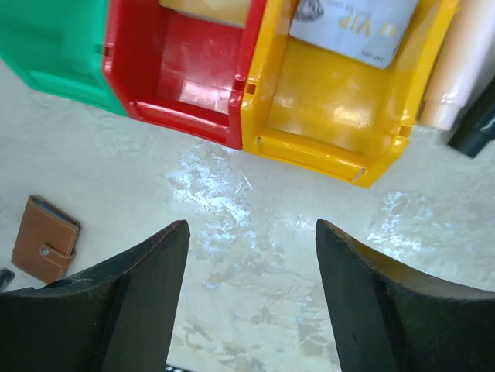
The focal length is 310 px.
What translation, in cm, carries the fingertip point onto the silvery VIP card? Express it along the camera axes: x right, y down, z forward. -> (9.1, -14.8, 9.6)
